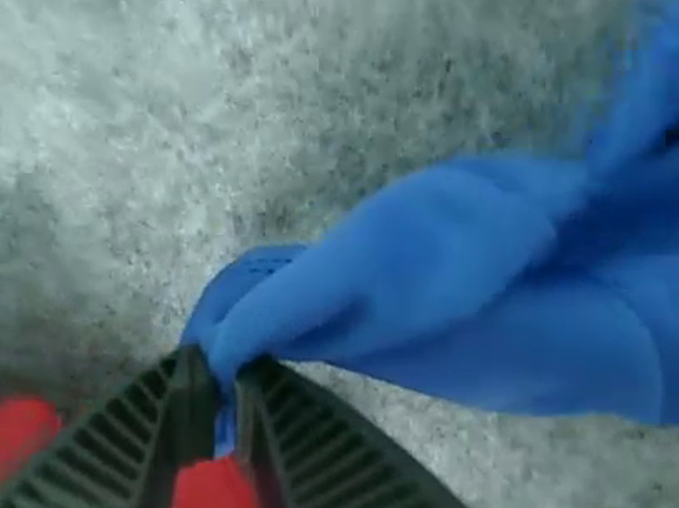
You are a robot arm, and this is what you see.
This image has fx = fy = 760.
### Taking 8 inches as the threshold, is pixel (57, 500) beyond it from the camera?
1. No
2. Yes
1.

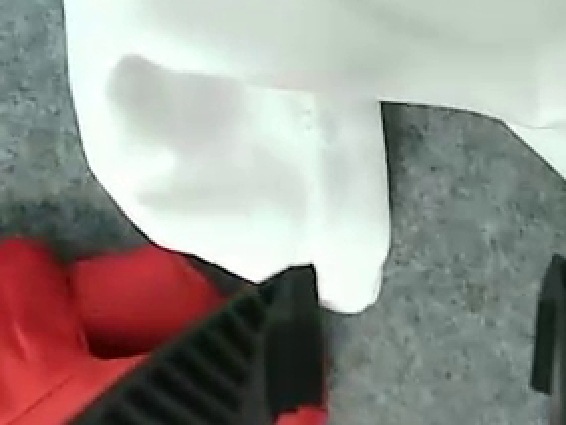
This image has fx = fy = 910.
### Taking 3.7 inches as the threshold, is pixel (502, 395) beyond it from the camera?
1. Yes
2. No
1.

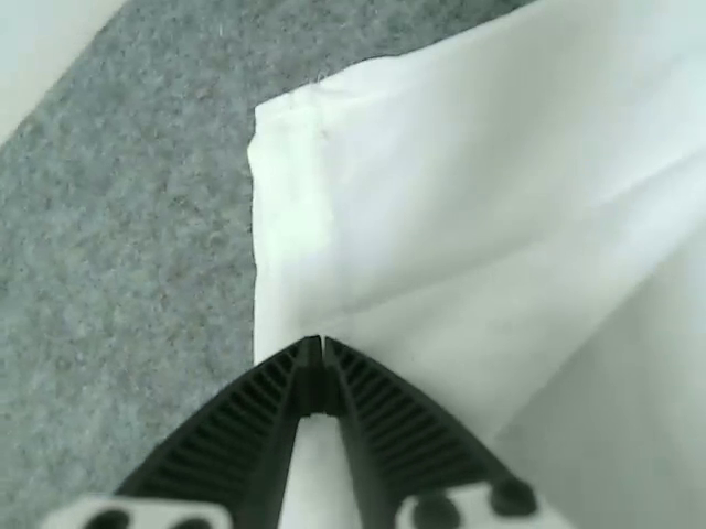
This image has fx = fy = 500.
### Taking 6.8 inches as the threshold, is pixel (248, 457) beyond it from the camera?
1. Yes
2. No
2.

